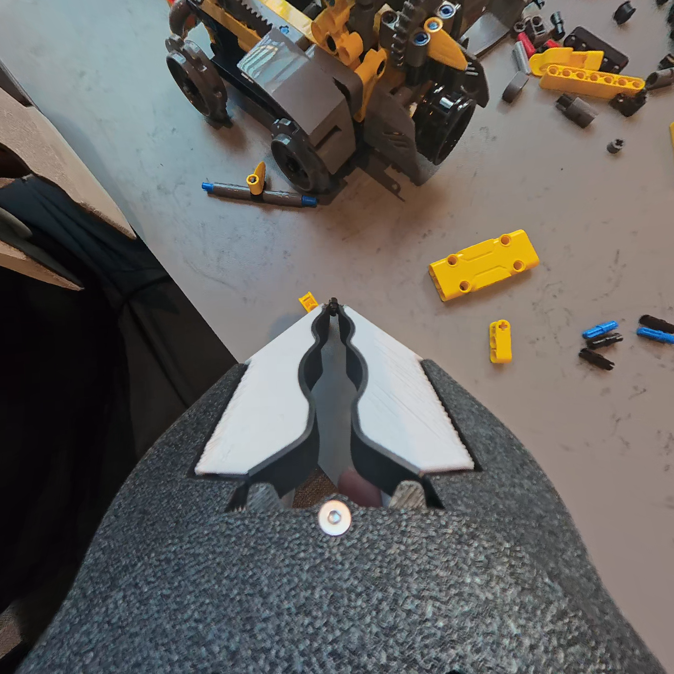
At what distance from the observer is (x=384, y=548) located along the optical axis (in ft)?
0.156

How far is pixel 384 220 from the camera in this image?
0.570 feet

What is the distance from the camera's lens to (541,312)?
162mm

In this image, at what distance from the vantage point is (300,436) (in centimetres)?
7.1

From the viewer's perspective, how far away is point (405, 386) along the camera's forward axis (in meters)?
0.086

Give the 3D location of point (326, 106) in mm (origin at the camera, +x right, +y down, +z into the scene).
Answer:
(-4, -99, 122)

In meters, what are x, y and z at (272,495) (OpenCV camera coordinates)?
(-0.013, 0.033, 0.058)

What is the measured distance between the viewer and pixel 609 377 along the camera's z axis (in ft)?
0.512

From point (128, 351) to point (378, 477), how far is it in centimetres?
28.6

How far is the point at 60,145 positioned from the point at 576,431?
0.305 meters

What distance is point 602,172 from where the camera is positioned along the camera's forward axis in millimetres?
170

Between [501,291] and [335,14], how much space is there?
0.149 meters

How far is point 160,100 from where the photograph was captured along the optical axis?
0.191 meters

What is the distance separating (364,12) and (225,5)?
0.253ft

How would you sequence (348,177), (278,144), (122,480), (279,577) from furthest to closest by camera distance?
1. (122,480)
2. (348,177)
3. (278,144)
4. (279,577)

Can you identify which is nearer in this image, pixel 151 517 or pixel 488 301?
pixel 151 517

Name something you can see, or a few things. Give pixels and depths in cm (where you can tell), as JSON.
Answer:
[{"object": "yellow panel", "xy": [483, 264], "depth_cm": 16.0}, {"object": "yellow toy vehicle", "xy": [328, 84], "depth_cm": 12.1}, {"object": "grey tabletop", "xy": [419, 218], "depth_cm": 17.3}, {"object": "tiny black pin", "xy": [332, 302]}]

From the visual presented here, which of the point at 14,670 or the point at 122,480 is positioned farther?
the point at 14,670
